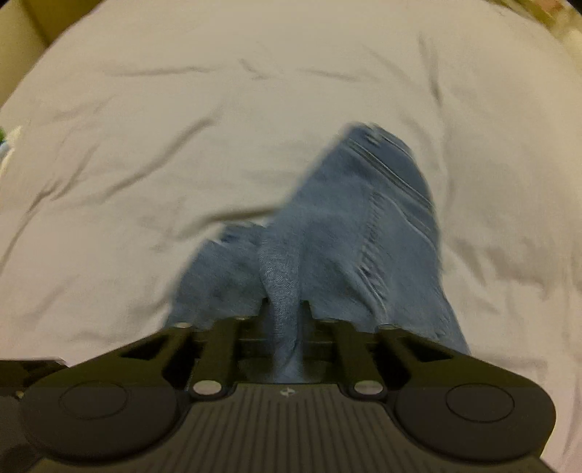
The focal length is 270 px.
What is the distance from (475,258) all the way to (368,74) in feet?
0.860

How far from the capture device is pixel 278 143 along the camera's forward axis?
26.2 centimetres

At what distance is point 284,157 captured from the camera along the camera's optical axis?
0.844 feet

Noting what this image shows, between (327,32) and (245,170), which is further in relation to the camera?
(327,32)

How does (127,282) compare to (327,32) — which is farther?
(327,32)

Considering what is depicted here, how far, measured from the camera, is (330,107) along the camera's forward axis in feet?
0.898

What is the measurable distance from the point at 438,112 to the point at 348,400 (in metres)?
0.344

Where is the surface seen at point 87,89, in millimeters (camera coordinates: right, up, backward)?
(-335, 261, -291)

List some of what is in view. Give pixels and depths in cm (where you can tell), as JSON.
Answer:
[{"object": "jeans", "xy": [346, 226]}, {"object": "white bedsheet", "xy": [181, 127], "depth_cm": 26.8}]

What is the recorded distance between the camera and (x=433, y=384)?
53 millimetres

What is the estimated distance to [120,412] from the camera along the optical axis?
0.041 meters

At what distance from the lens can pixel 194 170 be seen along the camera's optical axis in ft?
0.835

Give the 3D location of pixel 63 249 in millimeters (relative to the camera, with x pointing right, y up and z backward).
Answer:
(-250, -1, -219)

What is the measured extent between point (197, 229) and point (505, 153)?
362mm

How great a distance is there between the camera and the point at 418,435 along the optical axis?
0.130 feet

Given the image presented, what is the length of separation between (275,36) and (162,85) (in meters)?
0.186

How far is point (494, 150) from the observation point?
24.6 centimetres

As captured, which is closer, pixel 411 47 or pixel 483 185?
pixel 483 185
